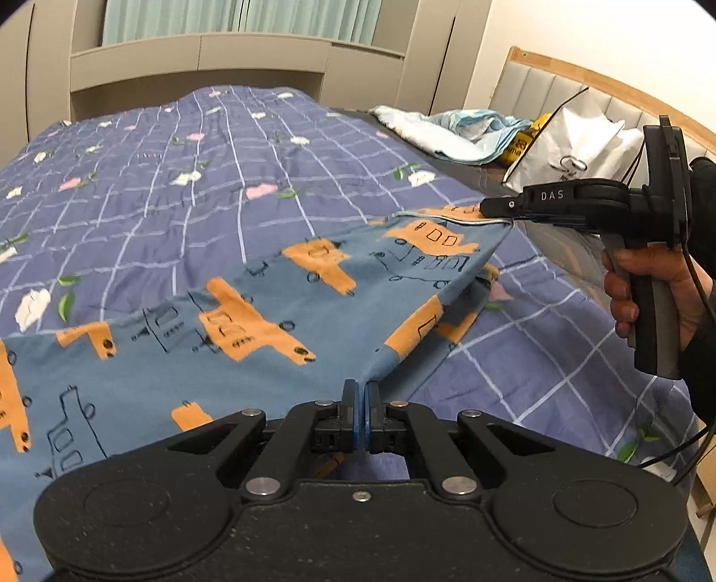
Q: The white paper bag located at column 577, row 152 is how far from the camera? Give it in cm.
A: 58.6 cm
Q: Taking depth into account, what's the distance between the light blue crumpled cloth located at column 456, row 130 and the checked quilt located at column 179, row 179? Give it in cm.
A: 95.3 cm
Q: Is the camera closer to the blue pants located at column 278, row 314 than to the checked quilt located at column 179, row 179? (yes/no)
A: yes
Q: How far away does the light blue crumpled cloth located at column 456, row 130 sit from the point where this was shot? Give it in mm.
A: 1012 mm
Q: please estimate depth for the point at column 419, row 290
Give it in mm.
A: 232 mm
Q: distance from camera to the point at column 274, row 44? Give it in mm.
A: 1232 mm
